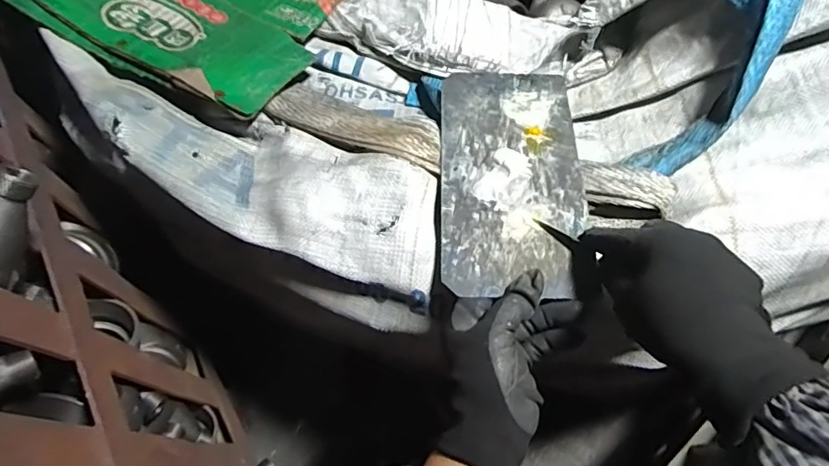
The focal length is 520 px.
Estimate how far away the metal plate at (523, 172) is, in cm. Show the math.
Opposite edges: (497, 73), (495, 298)
Physical span ≈ 19.3 cm
Span in the image = √((497 − 495)² + (298 − 73)²) = 225 px
Distance = focal length × physical span / span in the image = 520 × 19.3 / 225 = 44.6 cm
